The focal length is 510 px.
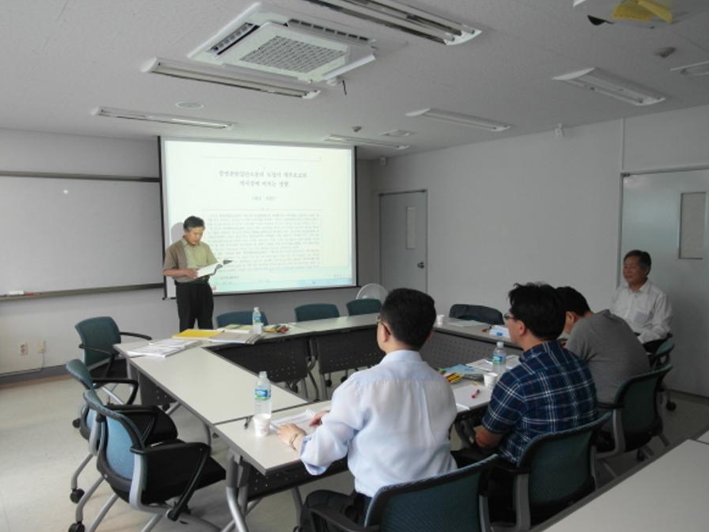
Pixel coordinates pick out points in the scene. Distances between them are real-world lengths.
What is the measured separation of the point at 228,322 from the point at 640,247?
13.1ft

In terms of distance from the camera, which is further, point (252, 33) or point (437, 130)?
point (437, 130)

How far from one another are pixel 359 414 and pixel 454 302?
5.47 metres

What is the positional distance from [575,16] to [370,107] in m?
2.12

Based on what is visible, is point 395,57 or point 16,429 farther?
point 16,429

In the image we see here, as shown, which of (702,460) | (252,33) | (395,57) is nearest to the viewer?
(702,460)

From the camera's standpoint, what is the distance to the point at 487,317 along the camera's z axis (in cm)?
464

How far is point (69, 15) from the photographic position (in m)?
2.45

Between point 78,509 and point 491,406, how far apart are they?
7.28 feet

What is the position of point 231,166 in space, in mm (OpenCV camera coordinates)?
(-1417, -1146, 5866)

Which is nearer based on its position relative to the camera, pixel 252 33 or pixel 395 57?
pixel 252 33

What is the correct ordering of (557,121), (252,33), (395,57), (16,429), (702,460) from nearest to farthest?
(702,460), (252,33), (395,57), (16,429), (557,121)

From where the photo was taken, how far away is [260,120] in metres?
4.89

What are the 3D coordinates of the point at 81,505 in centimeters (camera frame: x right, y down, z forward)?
(-144, 126, 269)

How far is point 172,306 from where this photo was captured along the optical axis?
618cm

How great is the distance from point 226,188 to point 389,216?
9.38 feet

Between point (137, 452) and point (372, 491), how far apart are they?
1.01 meters

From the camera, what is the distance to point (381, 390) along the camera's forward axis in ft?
5.09

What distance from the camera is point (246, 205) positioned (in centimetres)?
598

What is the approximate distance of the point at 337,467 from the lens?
202 centimetres

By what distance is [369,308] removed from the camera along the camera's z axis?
5280 millimetres

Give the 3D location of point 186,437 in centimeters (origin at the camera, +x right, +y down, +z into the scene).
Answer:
(-126, 128, 381)

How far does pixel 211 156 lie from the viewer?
575cm
